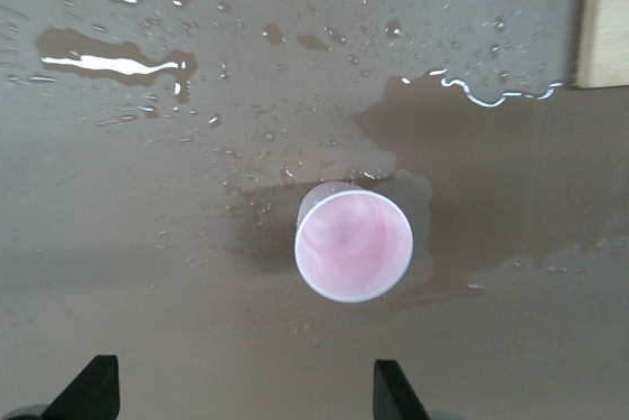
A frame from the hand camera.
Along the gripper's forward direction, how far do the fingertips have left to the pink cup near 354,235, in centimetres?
20.1 cm

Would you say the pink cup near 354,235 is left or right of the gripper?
right

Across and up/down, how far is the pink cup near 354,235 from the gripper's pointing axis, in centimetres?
7.6 cm right, 3.1 cm up

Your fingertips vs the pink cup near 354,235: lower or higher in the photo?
lower

